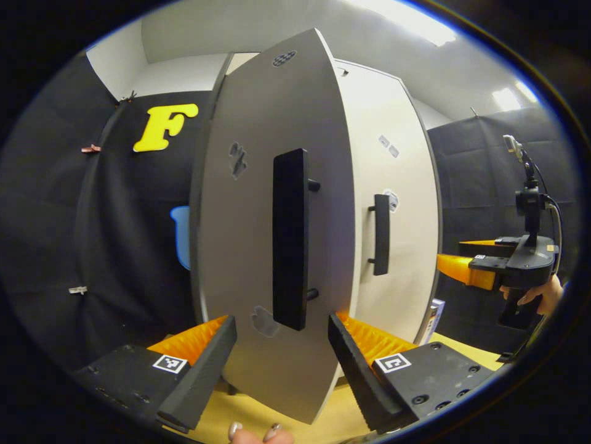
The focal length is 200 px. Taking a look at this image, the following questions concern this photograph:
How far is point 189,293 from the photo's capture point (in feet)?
2.433

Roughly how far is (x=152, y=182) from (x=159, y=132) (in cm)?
30.7

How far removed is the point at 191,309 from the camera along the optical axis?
2.408 feet

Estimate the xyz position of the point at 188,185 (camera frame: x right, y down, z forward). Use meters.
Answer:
(-0.471, -0.185, 0.769)

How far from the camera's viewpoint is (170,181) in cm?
73.5

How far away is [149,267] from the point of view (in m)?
0.670

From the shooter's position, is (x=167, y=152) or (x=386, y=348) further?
(x=167, y=152)

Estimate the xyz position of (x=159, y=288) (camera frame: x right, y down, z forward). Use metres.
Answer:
(-0.601, 0.337, 0.681)

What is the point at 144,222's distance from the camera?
673mm

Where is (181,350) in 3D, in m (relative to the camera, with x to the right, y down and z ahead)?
(-0.063, 0.083, 0.075)

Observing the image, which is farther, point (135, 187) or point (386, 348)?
point (135, 187)

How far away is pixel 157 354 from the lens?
0.059m

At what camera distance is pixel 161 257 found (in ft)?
2.306

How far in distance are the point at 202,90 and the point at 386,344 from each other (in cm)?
136.8

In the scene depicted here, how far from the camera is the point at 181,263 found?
2.419 ft

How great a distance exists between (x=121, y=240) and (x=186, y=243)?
32.4cm

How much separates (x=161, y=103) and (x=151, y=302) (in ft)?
3.860

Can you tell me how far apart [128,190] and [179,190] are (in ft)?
0.848

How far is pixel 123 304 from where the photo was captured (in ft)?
1.870

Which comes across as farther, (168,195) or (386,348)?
(168,195)

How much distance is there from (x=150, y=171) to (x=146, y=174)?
0.078 ft
